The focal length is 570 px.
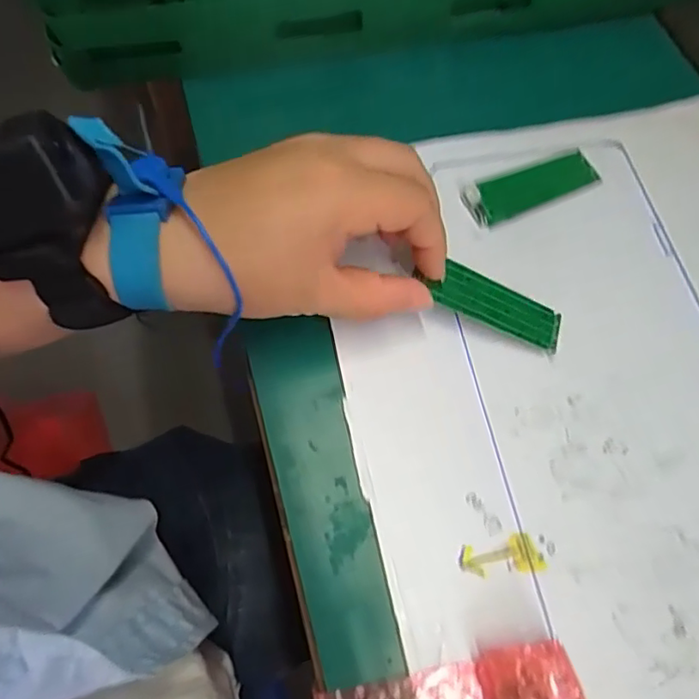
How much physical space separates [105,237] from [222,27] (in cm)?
15.4

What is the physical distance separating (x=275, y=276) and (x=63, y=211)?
7.5 cm

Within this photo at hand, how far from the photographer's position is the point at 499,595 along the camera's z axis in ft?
0.731

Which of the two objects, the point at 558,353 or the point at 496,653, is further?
the point at 558,353

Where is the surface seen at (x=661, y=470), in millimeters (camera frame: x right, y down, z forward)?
(134, 52, 244)

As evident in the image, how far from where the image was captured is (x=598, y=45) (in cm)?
36.8

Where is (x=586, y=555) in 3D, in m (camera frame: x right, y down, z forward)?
(0.096, 0.083, 0.230)

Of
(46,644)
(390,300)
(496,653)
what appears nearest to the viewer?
(46,644)

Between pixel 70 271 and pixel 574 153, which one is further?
pixel 574 153

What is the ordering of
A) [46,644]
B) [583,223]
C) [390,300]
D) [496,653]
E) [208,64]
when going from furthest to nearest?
[208,64] > [583,223] > [390,300] > [496,653] > [46,644]

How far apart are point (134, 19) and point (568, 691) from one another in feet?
1.160

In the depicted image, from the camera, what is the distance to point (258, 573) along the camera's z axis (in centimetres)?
40.0

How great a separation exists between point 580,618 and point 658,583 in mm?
36

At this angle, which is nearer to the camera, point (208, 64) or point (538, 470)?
point (538, 470)

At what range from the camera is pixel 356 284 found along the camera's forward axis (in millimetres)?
232

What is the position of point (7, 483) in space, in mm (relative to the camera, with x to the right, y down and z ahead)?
(-169, 66, 280)

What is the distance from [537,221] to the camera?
0.965ft

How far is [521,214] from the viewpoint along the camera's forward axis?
0.296 metres

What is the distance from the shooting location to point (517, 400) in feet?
0.833

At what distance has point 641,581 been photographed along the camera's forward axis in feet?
0.743

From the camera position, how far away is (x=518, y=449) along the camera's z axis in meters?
0.246

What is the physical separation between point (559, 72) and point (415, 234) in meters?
0.231

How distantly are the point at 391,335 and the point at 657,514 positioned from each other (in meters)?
0.134
